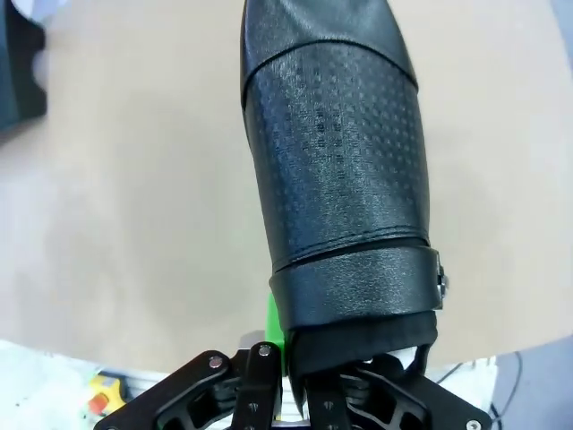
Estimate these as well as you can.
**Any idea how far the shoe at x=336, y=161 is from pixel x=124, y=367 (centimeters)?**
48.6 centimeters

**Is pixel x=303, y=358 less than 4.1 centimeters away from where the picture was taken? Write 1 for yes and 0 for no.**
0

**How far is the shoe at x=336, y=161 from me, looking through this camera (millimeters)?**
99 millimeters

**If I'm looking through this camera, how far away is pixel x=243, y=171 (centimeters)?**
34.6 centimeters

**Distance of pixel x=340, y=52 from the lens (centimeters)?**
10.0 centimeters

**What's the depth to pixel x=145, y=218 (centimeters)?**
37.5 centimeters

